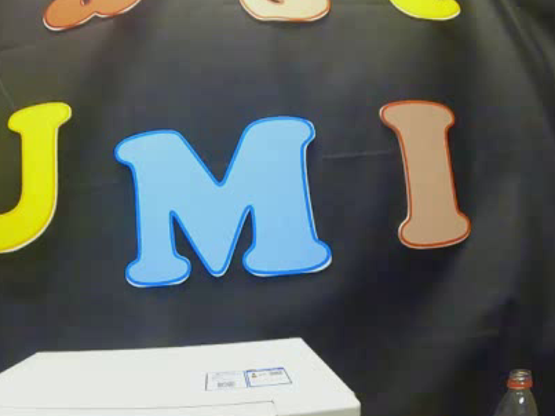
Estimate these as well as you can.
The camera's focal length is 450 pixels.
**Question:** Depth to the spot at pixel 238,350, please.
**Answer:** 527 millimetres

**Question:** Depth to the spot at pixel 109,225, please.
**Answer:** 723 millimetres

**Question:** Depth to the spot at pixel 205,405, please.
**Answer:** 329 millimetres

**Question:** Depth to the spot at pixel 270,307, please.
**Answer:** 709 millimetres

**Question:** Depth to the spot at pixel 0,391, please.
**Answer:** 351 millimetres

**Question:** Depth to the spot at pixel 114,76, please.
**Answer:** 777 millimetres

